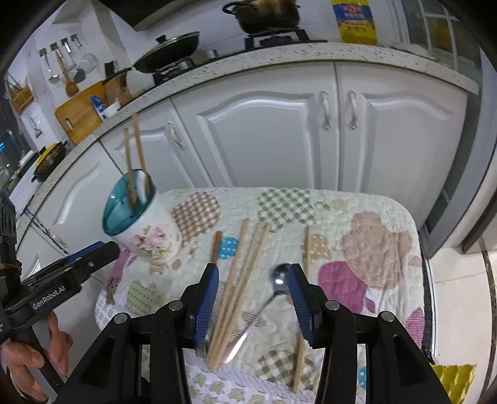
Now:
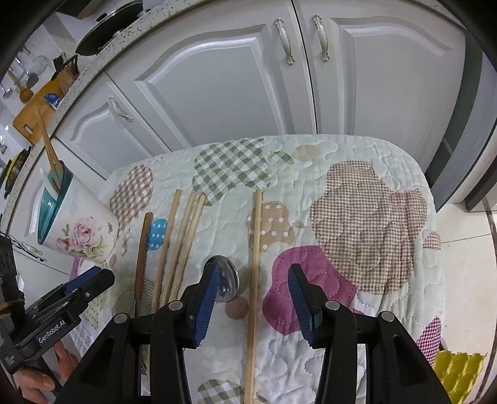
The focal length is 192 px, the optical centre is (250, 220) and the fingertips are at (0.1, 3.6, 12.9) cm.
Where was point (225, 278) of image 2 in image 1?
[285, 280]
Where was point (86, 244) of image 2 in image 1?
[157, 246]
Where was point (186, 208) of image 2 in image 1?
[255, 232]
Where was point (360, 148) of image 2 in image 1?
[373, 203]
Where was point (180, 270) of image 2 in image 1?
[250, 274]
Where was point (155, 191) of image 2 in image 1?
[222, 216]
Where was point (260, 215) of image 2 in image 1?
[310, 241]
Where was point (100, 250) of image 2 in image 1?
[166, 254]
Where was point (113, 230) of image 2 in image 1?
[179, 240]
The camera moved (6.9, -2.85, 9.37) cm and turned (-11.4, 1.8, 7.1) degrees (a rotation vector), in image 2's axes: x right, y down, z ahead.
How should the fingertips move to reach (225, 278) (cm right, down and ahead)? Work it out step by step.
In image 1: (285, 280)
Lens distortion: too large to triangulate
Depth by eye ~ 14.4 cm
Right of the camera ~ -2.0 cm
Down from the camera ~ 4.5 cm
From the fingertips = (right, down, depth) - fingertips = (-2.0, 4.5, 14.4) - (0.1, 3.6, 12.9) = (-2.1, 0.9, 1.5) cm
Between the fingers? maybe
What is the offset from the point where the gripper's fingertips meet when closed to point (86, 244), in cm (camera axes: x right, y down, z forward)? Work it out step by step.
In image 1: (157, 246)
Lens distortion: too large to triangulate
Depth by eye ~ 19.1 cm
Right of the camera ~ -22.6 cm
Down from the camera ~ 3.3 cm
From the fingertips = (right, down, depth) - fingertips = (-22.6, 3.3, 19.1) - (0.1, 3.6, 12.9) = (-22.7, -0.3, 6.2) cm
Between the fingers? no
